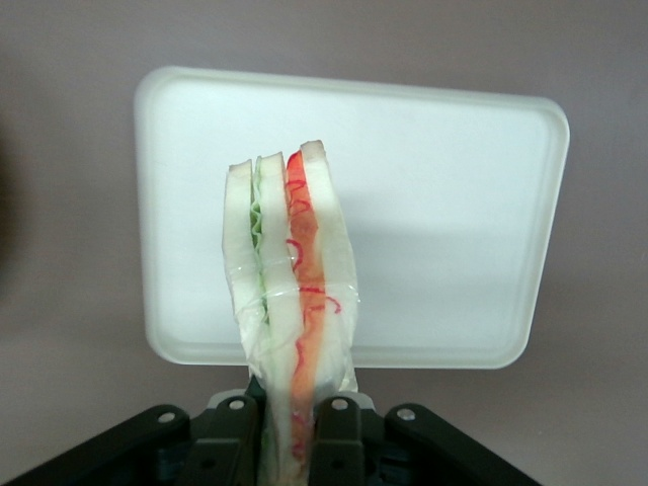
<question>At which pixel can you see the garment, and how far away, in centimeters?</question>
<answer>No garment in view, so I can't say.</answer>
<question>Where along the depth axis is the point at [258, 80], counting from the camera? Tell me briefly.</question>
<answer>Around 33.4 centimeters.</answer>
